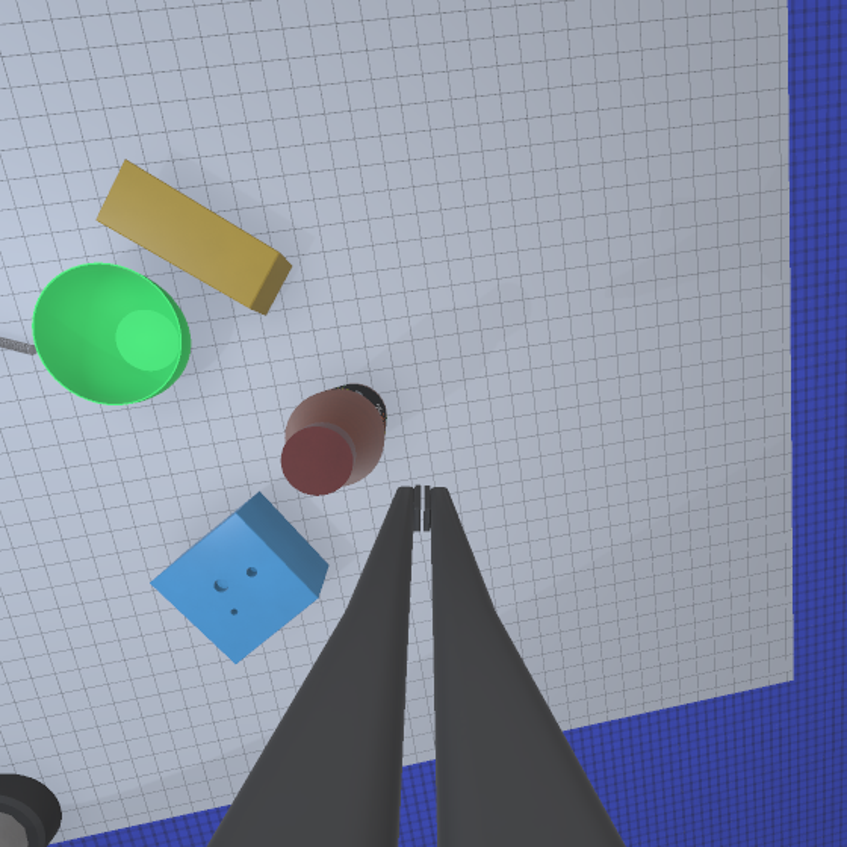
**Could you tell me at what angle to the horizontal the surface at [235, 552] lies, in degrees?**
0

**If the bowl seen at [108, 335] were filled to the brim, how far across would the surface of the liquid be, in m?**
0.093

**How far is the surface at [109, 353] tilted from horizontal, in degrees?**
41

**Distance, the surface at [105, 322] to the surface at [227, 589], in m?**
0.225

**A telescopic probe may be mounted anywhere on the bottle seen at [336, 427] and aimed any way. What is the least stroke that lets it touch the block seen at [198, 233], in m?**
0.081

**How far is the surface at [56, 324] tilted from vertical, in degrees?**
16

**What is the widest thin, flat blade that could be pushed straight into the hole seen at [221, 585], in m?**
0.011

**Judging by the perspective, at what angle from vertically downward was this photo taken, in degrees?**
9

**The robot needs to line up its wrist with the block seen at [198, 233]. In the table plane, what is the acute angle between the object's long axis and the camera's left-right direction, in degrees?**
30

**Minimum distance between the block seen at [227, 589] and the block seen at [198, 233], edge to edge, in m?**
0.148

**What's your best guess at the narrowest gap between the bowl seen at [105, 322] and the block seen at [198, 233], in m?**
0.017

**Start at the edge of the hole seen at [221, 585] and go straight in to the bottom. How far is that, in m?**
0.005

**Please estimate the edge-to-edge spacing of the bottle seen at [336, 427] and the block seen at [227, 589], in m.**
0.079

